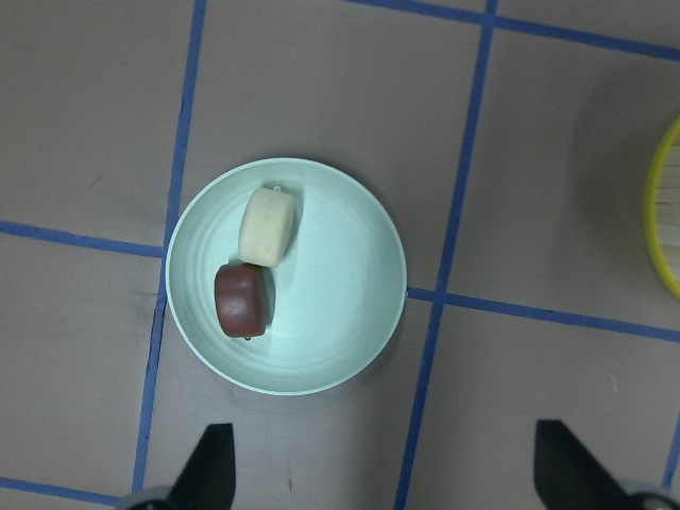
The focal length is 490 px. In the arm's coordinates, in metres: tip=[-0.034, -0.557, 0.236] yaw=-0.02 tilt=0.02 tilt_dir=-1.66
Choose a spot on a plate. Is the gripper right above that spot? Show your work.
Plate: pixel (336, 286)
Where the gripper would land: (358, 287)
Offset right in the image ≈ -0.018 m
Offset up in the image ≈ 0.002 m
Image right, in the arm's axes = (cos(yaw), sin(yaw)) = (cos(-0.02), sin(-0.02)) = (1.000, -0.020)
Image up, in the arm's axes = (-sin(yaw), cos(yaw)) = (0.020, 1.000)
Move = offset right * image right + offset up * image up = -0.018 * (1.000, -0.020) + 0.002 * (0.020, 1.000) = (-0.018, 0.002) m
Target = tip + move = (-0.034, -0.557) + (-0.018, 0.002) = (-0.052, -0.555) m
Length of the move = sqrt((-0.018)^2 + 0.002^2) = 0.018 m
Lined up (within 0.02 m)? 0.018 < 0.02, so yes
